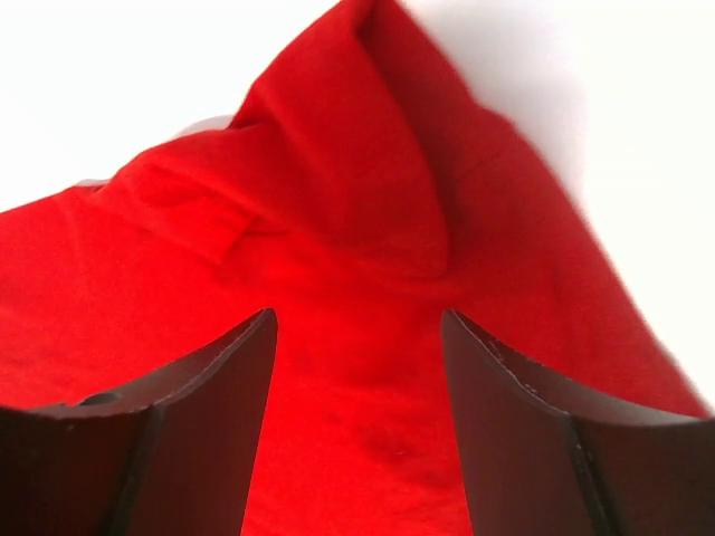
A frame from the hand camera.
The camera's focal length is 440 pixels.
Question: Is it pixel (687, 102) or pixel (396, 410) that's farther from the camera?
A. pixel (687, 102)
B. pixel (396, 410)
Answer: B.

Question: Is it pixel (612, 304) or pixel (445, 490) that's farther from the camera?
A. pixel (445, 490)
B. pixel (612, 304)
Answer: A.

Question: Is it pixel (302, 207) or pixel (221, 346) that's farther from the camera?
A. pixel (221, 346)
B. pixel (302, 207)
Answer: B.

